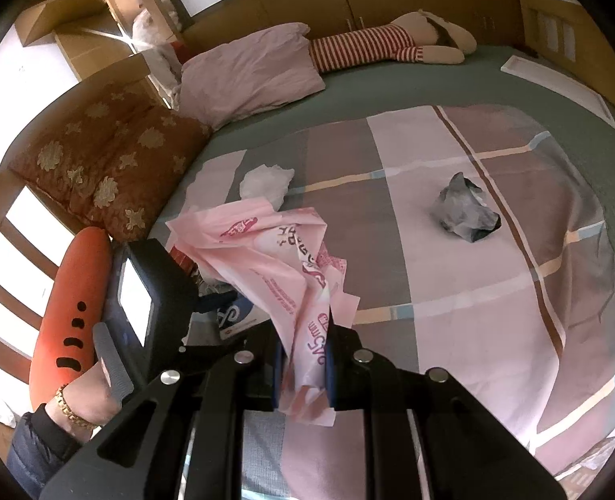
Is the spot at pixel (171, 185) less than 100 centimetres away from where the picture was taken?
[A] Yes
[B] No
[A] Yes

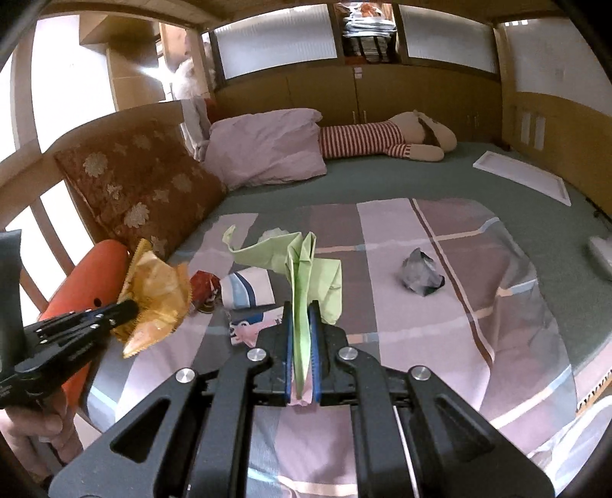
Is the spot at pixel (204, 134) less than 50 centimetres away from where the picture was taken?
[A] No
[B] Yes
[A] No

